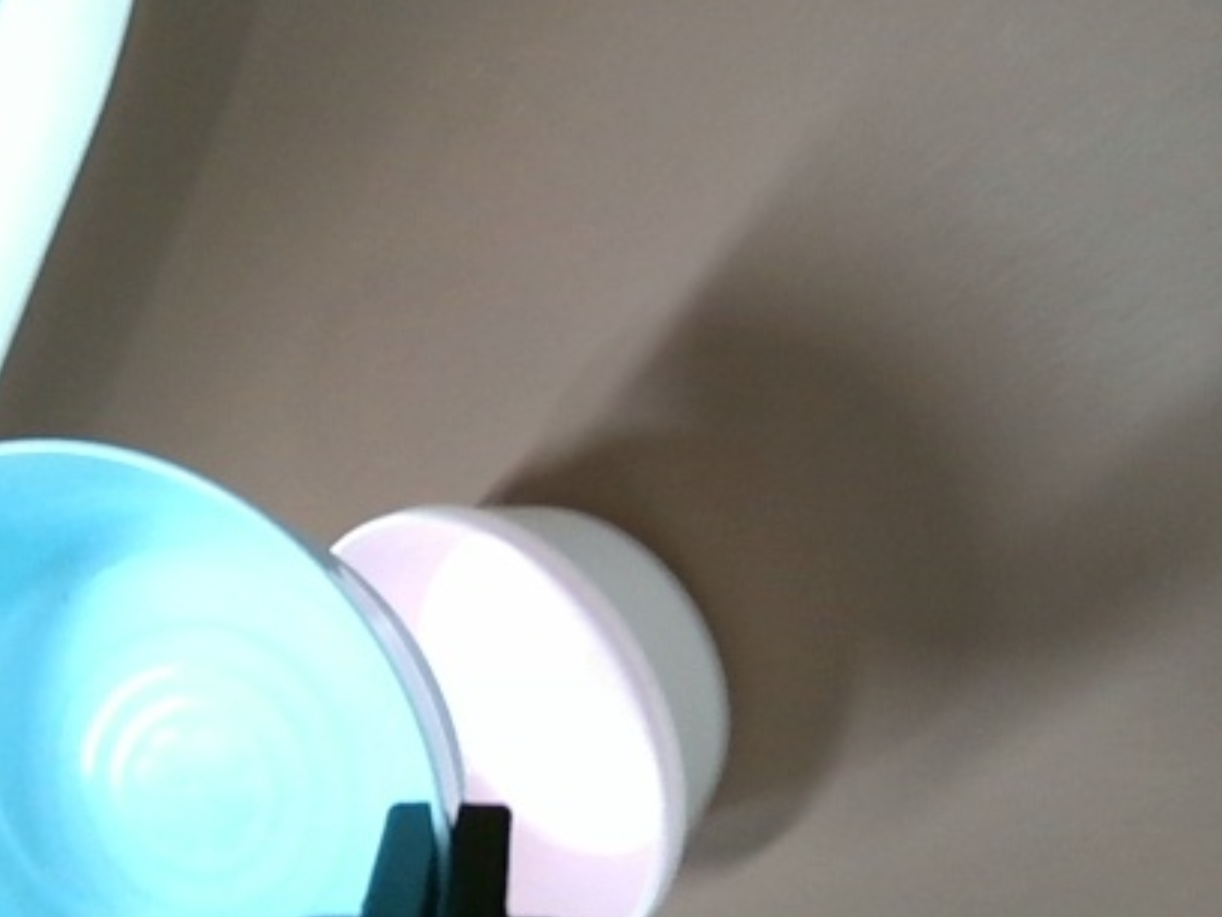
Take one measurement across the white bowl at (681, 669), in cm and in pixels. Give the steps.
Real span ≈ 9.4 cm
Edge pixels: (482, 511), (670, 887)
Apparent span = √((670 - 482)² + (887 - 511)²) = 420 px
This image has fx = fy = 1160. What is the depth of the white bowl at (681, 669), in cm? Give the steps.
Depth = focal length × real span / apparent span = 1160 × 9.4 / 420 = 26.0 cm
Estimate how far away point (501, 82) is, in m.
0.301
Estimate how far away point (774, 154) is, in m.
0.261
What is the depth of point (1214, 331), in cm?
21.6
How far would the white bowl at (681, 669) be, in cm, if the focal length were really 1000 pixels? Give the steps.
Depth = focal length × real span / apparent span = 1000 × 9.4 / 420 = 22.4 cm
